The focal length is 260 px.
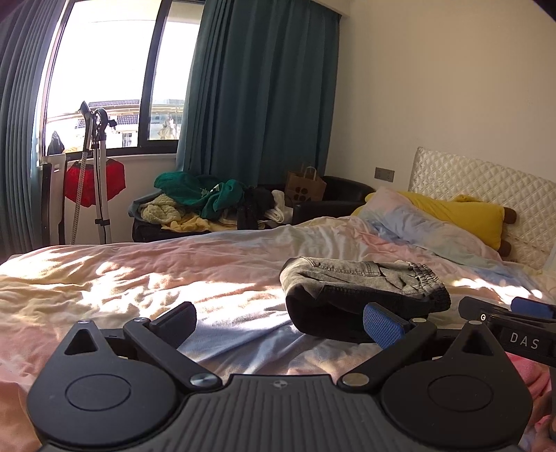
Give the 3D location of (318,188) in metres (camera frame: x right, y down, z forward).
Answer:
(0.290, -0.397, 1.918)

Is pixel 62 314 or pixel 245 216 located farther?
pixel 245 216

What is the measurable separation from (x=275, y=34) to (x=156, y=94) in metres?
1.044

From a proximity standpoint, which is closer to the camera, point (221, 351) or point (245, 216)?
point (221, 351)

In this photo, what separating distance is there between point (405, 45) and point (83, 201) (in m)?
2.353

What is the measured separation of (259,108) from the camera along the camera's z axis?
1.791m

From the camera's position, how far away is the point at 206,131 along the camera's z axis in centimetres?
167.5

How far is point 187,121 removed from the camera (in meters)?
1.564

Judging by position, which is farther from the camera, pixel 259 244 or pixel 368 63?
pixel 368 63

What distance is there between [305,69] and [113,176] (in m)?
1.719

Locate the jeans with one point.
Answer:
(365, 282)

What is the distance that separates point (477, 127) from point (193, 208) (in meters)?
1.807

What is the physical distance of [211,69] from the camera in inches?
59.18

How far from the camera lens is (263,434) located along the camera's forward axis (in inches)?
1.73

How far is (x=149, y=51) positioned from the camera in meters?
1.402

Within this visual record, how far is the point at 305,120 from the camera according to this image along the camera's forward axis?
2049 mm

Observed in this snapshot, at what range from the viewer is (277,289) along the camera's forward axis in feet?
2.052

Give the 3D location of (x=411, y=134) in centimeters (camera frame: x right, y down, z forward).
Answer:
(88.9, -71.9, 148.9)
